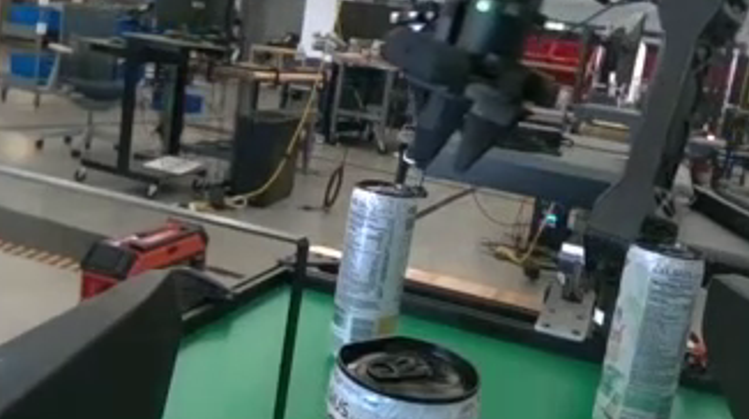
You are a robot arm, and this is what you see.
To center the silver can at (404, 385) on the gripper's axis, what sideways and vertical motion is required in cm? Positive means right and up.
(-0.1, -10.4)

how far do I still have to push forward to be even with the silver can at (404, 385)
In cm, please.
12.7

